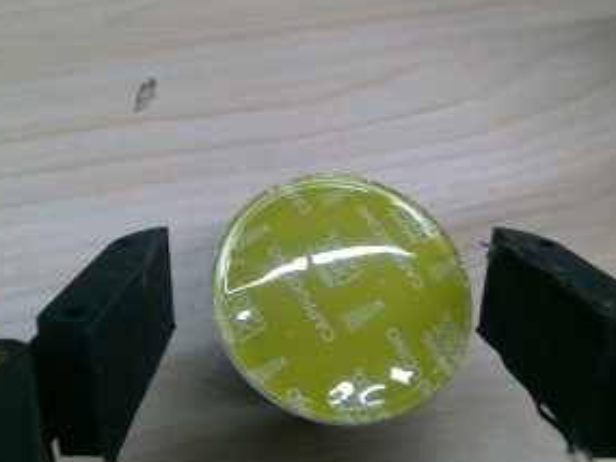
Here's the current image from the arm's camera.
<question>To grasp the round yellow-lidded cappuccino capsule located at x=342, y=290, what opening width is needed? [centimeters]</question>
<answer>5.2 centimeters</answer>
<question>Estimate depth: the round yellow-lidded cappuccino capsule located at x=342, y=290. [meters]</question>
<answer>0.095 meters</answer>
